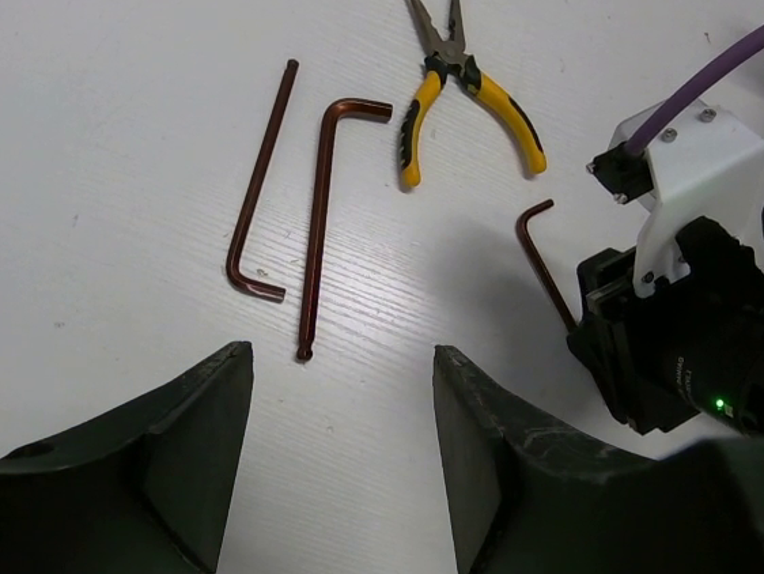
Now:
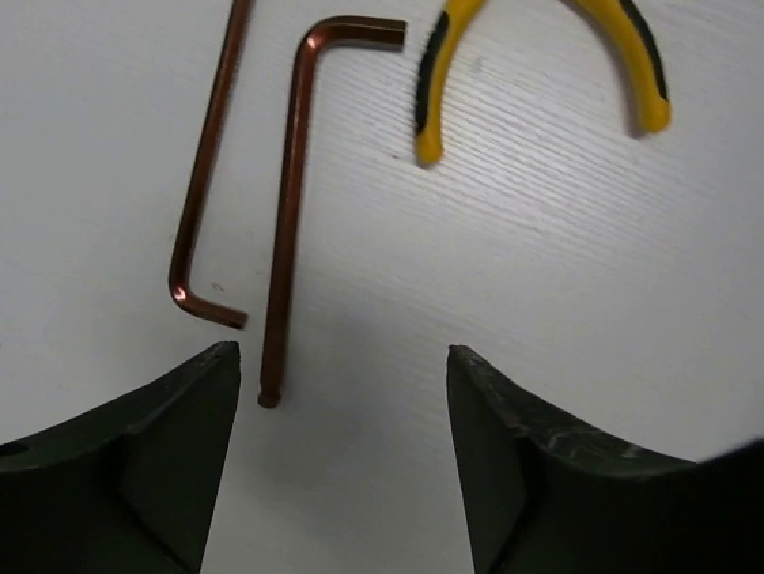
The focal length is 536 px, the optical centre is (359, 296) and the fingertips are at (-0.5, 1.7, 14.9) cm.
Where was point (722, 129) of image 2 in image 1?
[572, 176]
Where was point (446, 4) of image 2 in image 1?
[416, 95]
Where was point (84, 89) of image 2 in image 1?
[166, 131]
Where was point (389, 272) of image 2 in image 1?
[387, 261]
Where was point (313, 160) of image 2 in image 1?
[333, 186]
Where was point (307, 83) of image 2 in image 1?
[331, 136]
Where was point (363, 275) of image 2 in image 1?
[369, 263]
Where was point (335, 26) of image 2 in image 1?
[348, 103]
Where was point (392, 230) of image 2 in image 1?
[387, 232]
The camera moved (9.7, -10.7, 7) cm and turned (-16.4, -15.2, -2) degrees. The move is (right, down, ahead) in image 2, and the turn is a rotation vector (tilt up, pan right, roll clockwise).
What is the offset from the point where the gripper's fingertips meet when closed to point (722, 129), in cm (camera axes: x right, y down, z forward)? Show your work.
Same point in image 1: (572, 176)
Lens distortion: small
Without the rotation = (572, 176) rotated by (16.4, 15.2, 2) degrees = (814, -29)
Shift in y = -29 - 129 = -158 px
Pixels from centre = -29 - 296 = -325 px
Depth = (focal length * move down - pixels from centre * move ahead) / shift = (536 * (-10.7) - (-325) * 7) / (-158) = (-5735.2 - (-2275)) / (-158) = -3460.2 / (-158) = 21.9 cm
Right of the camera ~ 15.1 cm
Down from the camera ~ -6.9 cm
Offset = (right, down, depth) - fingertips = (15.1, -6.9, 21.9) - (-0.5, 1.7, 14.9) = (15.6, -8.6, 7.0) cm
Would closing now pinch that exact spot? no
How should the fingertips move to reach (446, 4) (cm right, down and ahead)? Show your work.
Same point in image 1: (416, 95)
Lens distortion: small
Without the rotation = (416, 95) rotated by (16.4, 15.2, 2) degrees = (606, -128)
Shift in x = 606 - 446 = 160 px
Pixels from centre = 606 - 359 = 247 px
Depth = (focal length * move right - pixels from centre * move ahead) / shift = (536 * 9.7 - 247 * 7) / 160 = (5199.2 - 1729) / 160 = 3470.2 / 160 = 21.7 cm
Right of the camera = (x - centre x) * depth / focal length = (446 - 359) * 21.7 / 536 = 3.5 cm
Down from the camera = (y - centre y) * depth / focal length = (4 - 296) * 21.7 / 536 = -11.8 cm
Offset = (right, down, depth) - fingertips = (3.5, -11.8, 21.7) - (-0.5, 1.7, 14.9) = (4.0, -13.5, 6.8) cm
Would closing now pinch that exact spot? no
